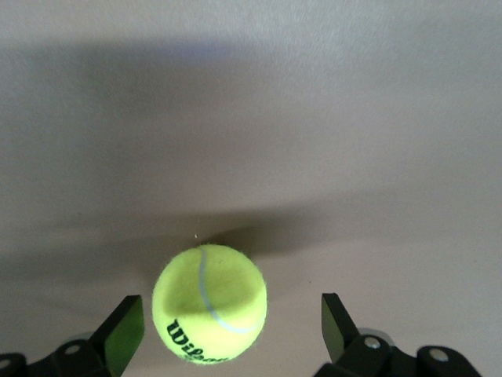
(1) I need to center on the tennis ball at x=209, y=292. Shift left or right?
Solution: My answer: left.
